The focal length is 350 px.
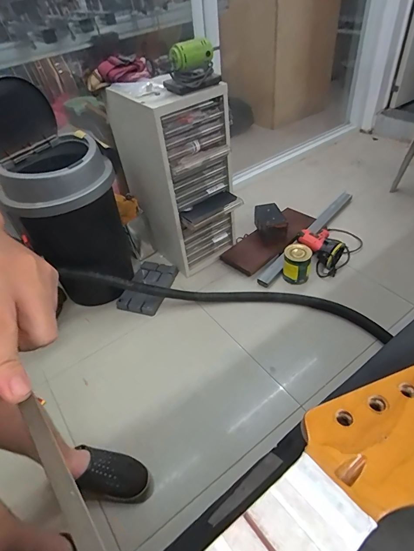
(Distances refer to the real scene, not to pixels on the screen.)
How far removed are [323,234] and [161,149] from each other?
2.734 feet

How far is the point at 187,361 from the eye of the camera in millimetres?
1289

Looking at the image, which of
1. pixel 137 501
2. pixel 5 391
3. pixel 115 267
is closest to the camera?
pixel 5 391

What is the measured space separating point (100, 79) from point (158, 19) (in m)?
0.60

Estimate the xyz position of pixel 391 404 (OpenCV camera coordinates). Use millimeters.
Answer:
(116, 82, 217)

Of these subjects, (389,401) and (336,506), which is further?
(389,401)

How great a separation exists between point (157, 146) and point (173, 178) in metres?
0.11

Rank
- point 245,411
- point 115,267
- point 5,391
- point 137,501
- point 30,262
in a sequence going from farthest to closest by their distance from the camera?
point 115,267 → point 245,411 → point 137,501 → point 30,262 → point 5,391

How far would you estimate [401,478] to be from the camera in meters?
0.18

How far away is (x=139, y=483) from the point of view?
908 millimetres

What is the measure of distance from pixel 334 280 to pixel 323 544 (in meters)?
1.42

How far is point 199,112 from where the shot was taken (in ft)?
3.70

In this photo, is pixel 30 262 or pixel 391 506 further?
pixel 30 262

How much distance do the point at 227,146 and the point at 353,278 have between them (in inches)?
29.50

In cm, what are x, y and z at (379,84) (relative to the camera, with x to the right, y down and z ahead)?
(100.7, -111.7, 201.2)

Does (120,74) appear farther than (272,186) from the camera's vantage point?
No

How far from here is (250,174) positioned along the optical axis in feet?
6.91

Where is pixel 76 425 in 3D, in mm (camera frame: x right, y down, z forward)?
(-420, 483, 1109)

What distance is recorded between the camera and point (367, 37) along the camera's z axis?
1925mm

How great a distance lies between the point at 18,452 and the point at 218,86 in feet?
3.76

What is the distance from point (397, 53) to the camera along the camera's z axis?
1818 mm

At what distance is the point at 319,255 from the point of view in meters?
1.45

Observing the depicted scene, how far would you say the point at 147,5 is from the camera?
1545 mm
